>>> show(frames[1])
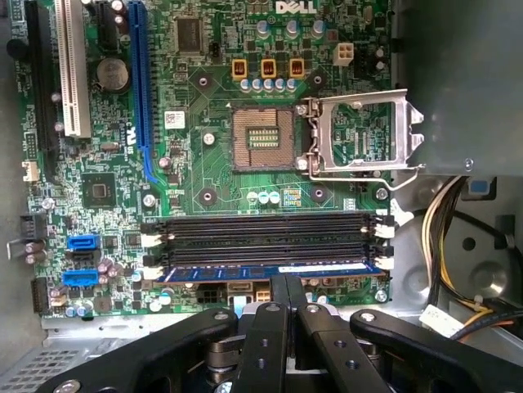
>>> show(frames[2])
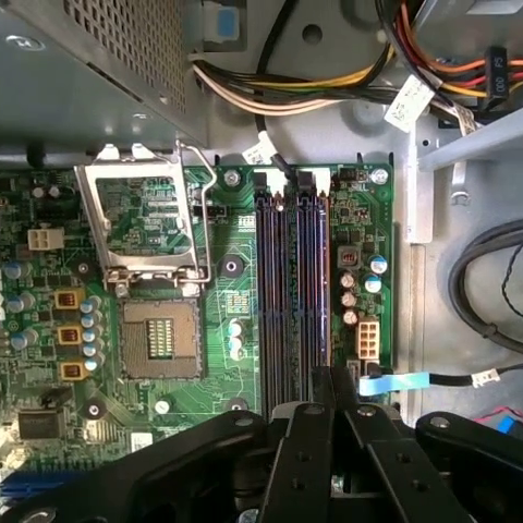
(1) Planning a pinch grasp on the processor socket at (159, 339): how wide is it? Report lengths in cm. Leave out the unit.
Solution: 4.1
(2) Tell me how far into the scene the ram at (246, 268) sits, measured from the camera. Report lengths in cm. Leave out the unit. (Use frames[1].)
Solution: 20.7
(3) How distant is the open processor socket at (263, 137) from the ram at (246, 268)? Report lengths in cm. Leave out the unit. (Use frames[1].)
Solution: 8.6
